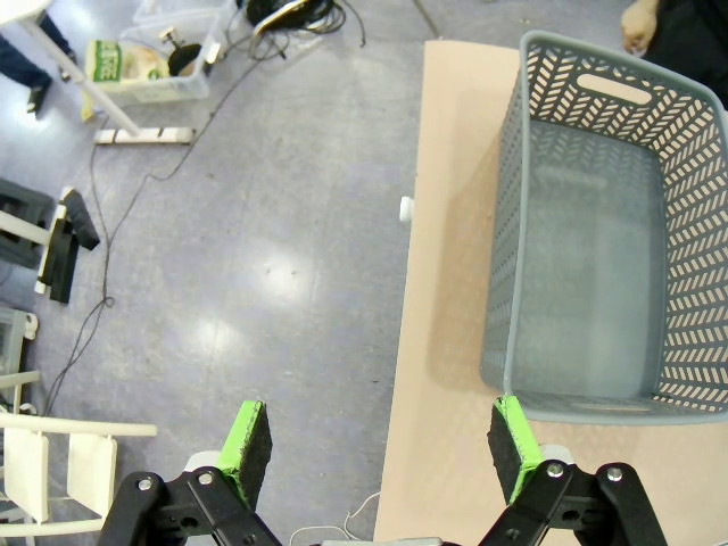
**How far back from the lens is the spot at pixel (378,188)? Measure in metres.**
1.32 metres

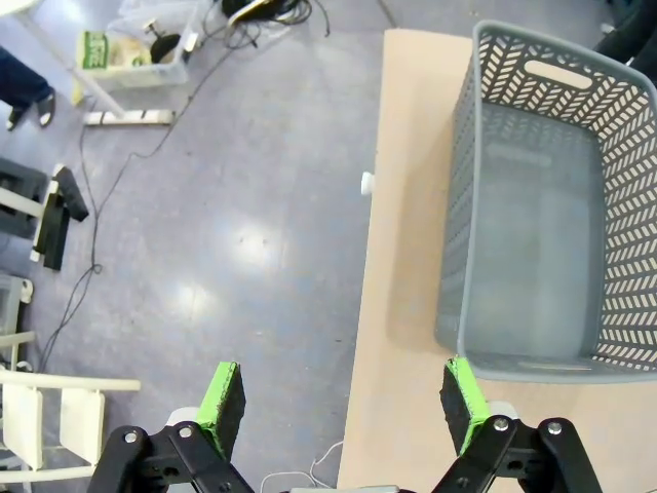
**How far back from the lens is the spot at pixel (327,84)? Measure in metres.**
1.37 metres

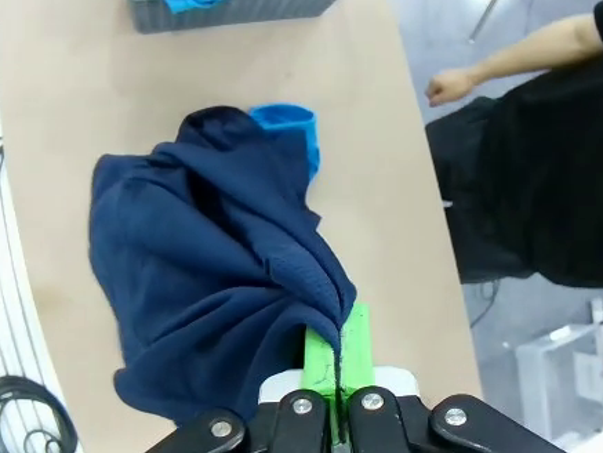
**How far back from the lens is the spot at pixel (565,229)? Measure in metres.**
0.64 metres

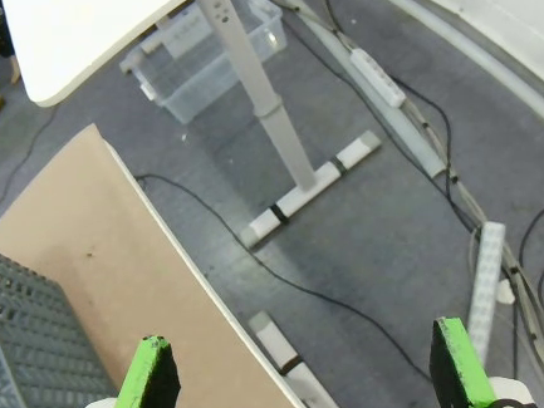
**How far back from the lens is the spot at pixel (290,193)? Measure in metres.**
1.37 metres

